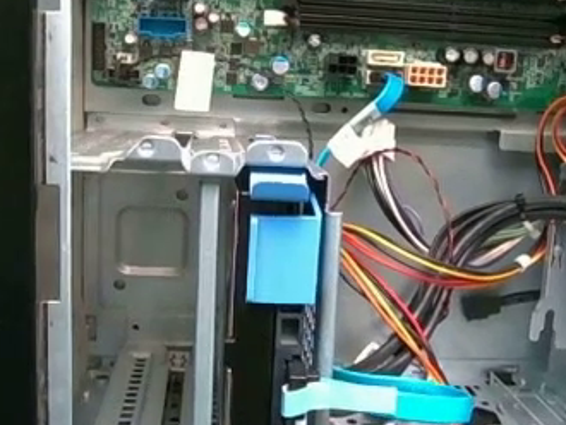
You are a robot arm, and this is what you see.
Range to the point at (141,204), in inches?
Looks like 13.5 in.
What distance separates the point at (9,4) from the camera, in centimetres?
Around 16.1 cm.
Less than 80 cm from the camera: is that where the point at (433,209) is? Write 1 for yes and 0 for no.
1
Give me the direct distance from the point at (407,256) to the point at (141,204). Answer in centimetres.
Looks like 13.8 cm.
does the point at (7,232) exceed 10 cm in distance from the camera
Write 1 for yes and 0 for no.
1
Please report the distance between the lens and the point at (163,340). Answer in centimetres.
Somewhere near 35.6 cm.
